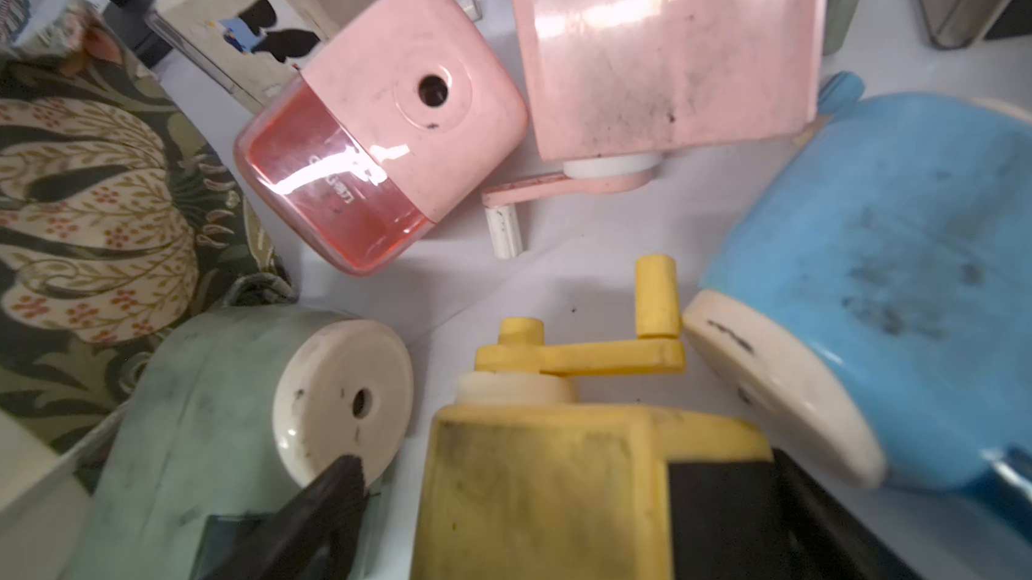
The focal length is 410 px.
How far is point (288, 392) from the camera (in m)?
0.11
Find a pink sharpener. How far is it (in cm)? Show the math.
Location: (400, 117)
Edges: (289, 224), (482, 37)
Span in the image = sqrt((482 - 289)**2 + (224 - 37)**2) = 269 px
Actual span ~ 7.5 cm
Distance = focal length * actual span / span in the image = 410 * 7.5 / 269 = 11.4 cm
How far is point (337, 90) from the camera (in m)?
0.11
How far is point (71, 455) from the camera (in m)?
0.12
